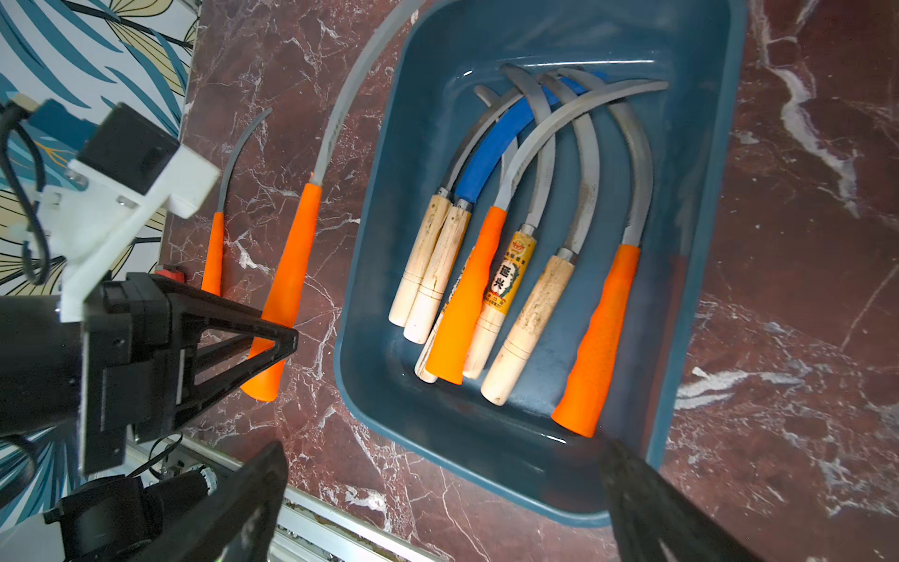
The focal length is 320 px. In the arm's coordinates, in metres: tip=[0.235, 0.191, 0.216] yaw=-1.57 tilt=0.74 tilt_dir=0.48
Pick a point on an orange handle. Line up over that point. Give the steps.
Orange handle: pixel (578, 410)
Spot straight below the gripper: (532, 379)
Offset right in the picture ~ 0.036 m
Offset up in the picture ~ -0.019 m
Picture right, in the arm's axes = (cos(yaw), sin(yaw)) = (cos(-1.57), sin(-1.57)) = (0.001, -1.000)
Picture up, in the arm's axes = (-sin(yaw), cos(yaw)) = (1.000, 0.001)
Move = offset right * picture right + offset up * picture up = 0.036 * (0.001, -1.000) + (-0.019) * (1.000, 0.001) = (-0.019, -0.036) m
New position = tip + move = (0.235, 0.191) + (-0.019, -0.036) = (0.216, 0.155) m
Length of the move = sqrt((-0.019)**2 + (-0.036)**2) = 0.041 m
Already lined up (within 0.02 m)? 0.041 >= 0.02, so no
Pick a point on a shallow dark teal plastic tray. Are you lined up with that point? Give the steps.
Shallow dark teal plastic tray: pixel (675, 41)
Spot straight below the gripper: (532, 379)
Offset right in the picture ~ 0.123 m
Offset up in the picture ~ 0.245 m
Picture right, in the arm's axes = (cos(yaw), sin(yaw)) = (cos(-1.57), sin(-1.57)) = (0.001, -1.000)
Picture up, in the arm's axes = (-sin(yaw), cos(yaw)) = (1.000, 0.001)
Move = offset right * picture right + offset up * picture up = 0.123 * (0.001, -1.000) + 0.245 * (1.000, 0.001) = (0.245, -0.123) m
New position = tip + move = (0.235, 0.191) + (0.245, -0.123) = (0.480, 0.068) m
Length of the move = sqrt(0.245**2 + (-0.123)**2) = 0.274 m
Lined up (within 0.02 m)? 0.274 >= 0.02, so no
